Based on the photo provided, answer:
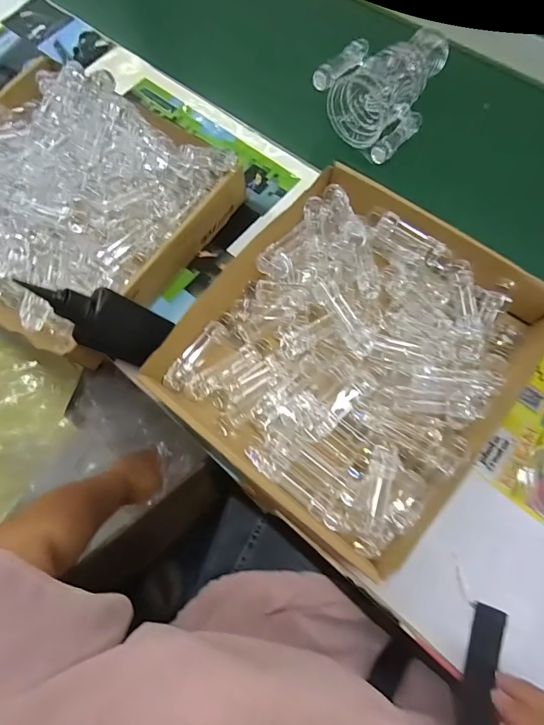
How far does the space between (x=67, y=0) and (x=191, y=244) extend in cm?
98.6

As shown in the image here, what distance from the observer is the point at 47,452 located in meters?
0.580

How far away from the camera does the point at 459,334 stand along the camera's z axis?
361mm

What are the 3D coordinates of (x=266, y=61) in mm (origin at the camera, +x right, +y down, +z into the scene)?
(-15, -853, 1093)

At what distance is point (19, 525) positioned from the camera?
0.350 m

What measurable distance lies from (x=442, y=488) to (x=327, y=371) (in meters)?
0.138

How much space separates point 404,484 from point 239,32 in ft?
4.092

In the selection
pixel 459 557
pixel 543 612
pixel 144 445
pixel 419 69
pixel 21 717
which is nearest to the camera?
pixel 21 717

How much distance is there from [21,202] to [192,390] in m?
0.276

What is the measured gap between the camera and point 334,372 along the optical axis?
1.190 ft

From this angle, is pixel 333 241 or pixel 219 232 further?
pixel 219 232

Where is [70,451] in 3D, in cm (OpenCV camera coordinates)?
(-31.0, 13.7, 59.4)

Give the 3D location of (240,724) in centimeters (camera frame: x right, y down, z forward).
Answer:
(-1.6, 19.0, 20.3)

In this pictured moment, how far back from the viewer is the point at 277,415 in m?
0.357

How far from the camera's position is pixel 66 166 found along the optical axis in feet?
1.384

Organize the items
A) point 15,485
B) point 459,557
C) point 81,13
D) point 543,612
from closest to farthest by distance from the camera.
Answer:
1. point 543,612
2. point 459,557
3. point 15,485
4. point 81,13

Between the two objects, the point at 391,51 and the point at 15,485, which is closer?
the point at 391,51

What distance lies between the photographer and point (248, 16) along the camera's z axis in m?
1.025

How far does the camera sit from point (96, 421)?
0.608m

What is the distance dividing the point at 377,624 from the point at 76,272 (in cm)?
50.3

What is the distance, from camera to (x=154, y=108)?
52.7cm

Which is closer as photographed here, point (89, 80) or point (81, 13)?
point (89, 80)

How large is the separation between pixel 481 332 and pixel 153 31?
1.212 metres
